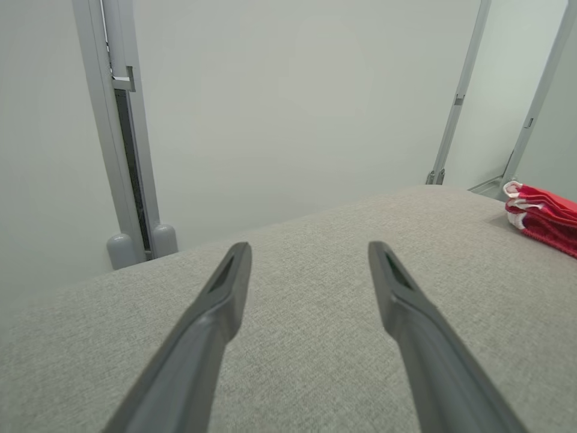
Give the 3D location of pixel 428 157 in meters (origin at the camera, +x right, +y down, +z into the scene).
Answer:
(0.532, -0.224, 1.083)

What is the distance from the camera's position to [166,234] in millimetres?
592

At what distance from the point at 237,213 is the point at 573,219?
573 millimetres

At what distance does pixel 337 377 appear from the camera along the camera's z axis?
0.164 m

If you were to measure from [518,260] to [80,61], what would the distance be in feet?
1.987

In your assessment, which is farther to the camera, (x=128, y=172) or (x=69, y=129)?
(x=128, y=172)

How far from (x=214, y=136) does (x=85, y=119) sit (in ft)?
0.652

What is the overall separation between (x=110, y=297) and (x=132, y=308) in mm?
28

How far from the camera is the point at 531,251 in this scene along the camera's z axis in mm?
321

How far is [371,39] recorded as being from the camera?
69.9 centimetres

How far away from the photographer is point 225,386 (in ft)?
0.523

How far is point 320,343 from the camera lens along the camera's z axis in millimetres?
186

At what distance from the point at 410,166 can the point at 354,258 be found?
870 millimetres

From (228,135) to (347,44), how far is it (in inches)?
13.70

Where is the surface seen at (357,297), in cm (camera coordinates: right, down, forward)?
(5.6, 6.5, 23.1)

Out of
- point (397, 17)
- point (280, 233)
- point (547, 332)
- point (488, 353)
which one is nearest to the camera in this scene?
point (488, 353)

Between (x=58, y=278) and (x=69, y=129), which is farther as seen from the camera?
(x=58, y=278)

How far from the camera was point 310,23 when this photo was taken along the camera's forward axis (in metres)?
0.594

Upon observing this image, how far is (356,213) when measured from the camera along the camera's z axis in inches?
16.01

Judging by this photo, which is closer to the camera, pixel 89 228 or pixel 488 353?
pixel 488 353

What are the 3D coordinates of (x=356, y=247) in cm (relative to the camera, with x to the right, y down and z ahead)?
(7.2, 3.3, 30.8)

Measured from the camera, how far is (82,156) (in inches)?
18.29

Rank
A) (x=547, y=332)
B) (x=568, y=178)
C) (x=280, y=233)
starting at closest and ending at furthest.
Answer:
(x=547, y=332)
(x=280, y=233)
(x=568, y=178)
